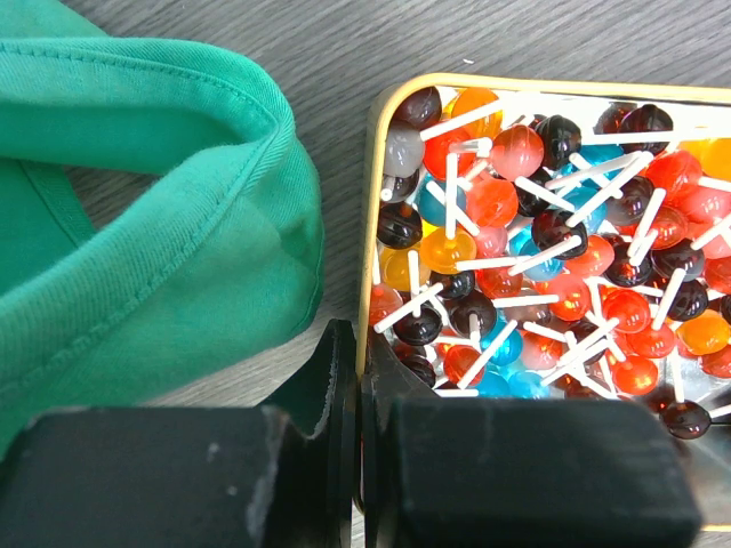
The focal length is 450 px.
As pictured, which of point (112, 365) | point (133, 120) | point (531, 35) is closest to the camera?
point (112, 365)

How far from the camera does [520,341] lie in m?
0.15

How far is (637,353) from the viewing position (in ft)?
0.50

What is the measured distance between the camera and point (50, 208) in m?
0.14

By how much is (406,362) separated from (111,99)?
0.11 metres

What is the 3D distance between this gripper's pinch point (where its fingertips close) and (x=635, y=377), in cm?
9.8

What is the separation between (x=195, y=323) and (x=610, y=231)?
0.407 ft

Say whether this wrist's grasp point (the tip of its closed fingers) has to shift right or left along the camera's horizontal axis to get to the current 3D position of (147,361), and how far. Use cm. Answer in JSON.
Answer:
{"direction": "left", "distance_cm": 3.8}

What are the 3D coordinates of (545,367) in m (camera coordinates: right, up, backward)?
(0.061, -0.031, -0.153)

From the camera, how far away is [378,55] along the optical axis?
0.432ft

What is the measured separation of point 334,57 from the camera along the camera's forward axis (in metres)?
0.13

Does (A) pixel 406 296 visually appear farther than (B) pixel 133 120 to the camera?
Yes

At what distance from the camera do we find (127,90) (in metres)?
0.10

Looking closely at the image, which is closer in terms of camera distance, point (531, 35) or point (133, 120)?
point (133, 120)

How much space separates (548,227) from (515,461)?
4.47 inches

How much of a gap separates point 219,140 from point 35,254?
7.3 cm

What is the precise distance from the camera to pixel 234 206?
0.09 metres

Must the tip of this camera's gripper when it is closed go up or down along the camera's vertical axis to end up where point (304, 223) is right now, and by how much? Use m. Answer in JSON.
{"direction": "up", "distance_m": 0.032}

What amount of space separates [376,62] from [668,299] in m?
0.12

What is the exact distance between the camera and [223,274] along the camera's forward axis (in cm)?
9.5

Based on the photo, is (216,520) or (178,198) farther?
(178,198)

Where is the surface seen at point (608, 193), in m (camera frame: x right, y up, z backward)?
(0.068, 0.023, -0.126)

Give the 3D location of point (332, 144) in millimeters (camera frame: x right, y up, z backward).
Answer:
(-11, 41, -140)

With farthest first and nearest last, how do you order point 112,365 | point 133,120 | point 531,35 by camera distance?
point 531,35 > point 133,120 > point 112,365

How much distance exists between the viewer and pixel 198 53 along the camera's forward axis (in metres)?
0.10

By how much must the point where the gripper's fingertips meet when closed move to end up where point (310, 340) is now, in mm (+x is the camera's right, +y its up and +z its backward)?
(-17, -5, -14)

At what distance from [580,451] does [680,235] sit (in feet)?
0.43
